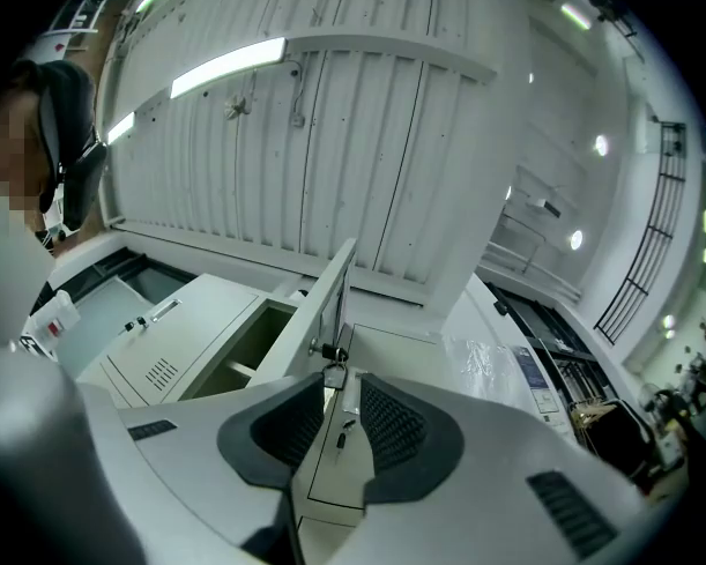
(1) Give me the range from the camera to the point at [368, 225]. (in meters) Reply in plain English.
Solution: From the viewpoint of this photo, the point at [368, 225] is 1.437 meters away.
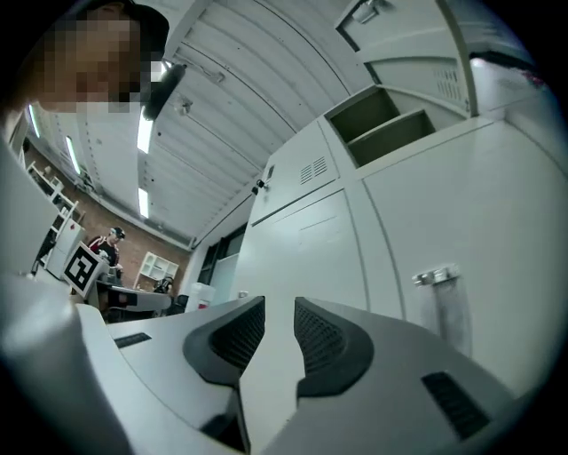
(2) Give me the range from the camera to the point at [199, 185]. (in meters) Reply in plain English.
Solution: From the viewpoint of this photo, the point at [199, 185] is 2.143 meters away.
